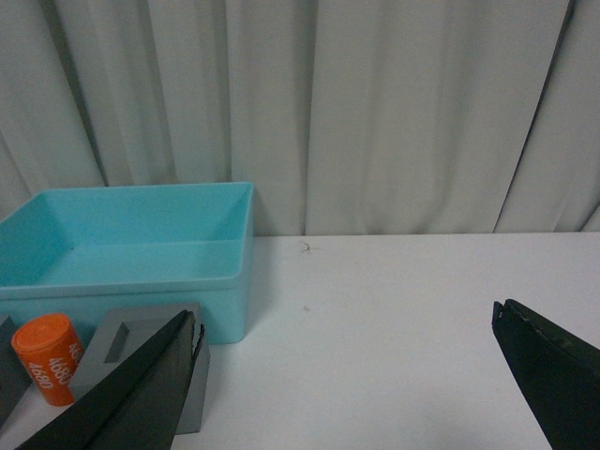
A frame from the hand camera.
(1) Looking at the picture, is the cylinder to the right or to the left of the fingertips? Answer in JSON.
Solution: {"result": "left"}
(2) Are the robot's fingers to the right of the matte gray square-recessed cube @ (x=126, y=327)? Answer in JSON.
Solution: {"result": true}
